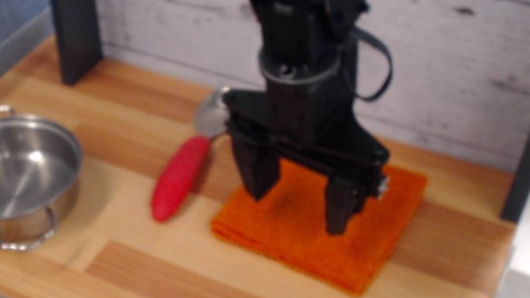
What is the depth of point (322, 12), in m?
0.337
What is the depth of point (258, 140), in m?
0.422
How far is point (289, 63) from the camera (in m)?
0.355
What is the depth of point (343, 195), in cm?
38.9
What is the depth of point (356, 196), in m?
0.392
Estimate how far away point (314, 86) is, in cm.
36.0
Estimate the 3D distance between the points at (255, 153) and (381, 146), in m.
0.079
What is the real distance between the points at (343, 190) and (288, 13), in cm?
10.0
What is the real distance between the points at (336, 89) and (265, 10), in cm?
6.4
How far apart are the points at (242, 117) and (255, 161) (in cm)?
2.7
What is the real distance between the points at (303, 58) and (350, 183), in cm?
7.2
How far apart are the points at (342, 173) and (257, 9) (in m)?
0.095
